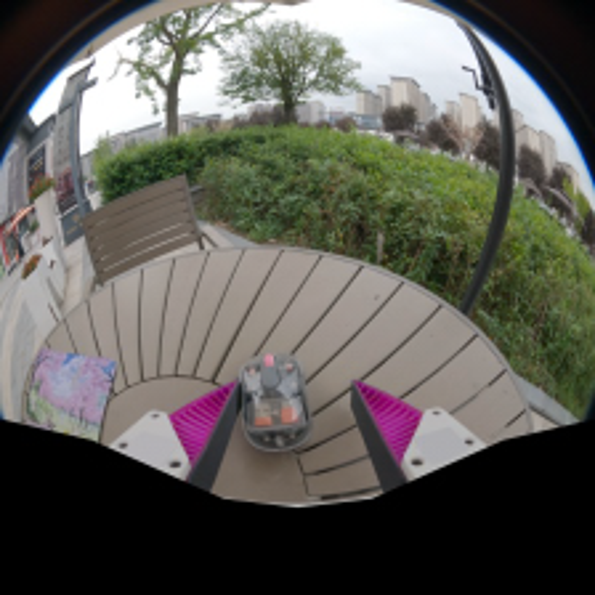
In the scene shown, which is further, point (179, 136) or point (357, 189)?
point (179, 136)

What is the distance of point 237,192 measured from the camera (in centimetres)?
213.6

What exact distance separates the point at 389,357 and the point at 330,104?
6895 mm

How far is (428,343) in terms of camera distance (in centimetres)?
25.4

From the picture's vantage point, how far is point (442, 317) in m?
0.286

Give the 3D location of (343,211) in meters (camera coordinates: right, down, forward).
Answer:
(0.343, -0.634, 1.626)

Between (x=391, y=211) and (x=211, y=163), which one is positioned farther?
(x=211, y=163)

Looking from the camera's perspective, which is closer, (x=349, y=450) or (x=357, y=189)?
(x=349, y=450)

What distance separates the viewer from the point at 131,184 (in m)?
2.207

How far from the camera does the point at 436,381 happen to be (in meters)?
0.212

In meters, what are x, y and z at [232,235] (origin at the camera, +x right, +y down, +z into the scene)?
(-0.677, -0.638, 2.290)

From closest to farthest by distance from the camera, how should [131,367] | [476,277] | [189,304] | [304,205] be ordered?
[131,367] → [189,304] → [476,277] → [304,205]

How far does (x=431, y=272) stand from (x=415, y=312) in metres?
1.311

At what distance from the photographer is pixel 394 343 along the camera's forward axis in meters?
0.259

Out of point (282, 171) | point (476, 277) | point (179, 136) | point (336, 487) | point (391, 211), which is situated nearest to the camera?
point (336, 487)

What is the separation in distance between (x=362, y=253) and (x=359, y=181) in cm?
56.7

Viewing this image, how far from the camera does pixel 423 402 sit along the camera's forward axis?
0.640 feet

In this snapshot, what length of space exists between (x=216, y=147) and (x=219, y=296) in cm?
369.4

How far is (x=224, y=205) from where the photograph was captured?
7.763 ft

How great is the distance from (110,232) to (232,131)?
138.28 inches

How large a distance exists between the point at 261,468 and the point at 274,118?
275.18 inches

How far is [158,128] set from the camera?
129.24 inches

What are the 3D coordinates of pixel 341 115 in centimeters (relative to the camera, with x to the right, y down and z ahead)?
(114.6, -476.5, 463.3)
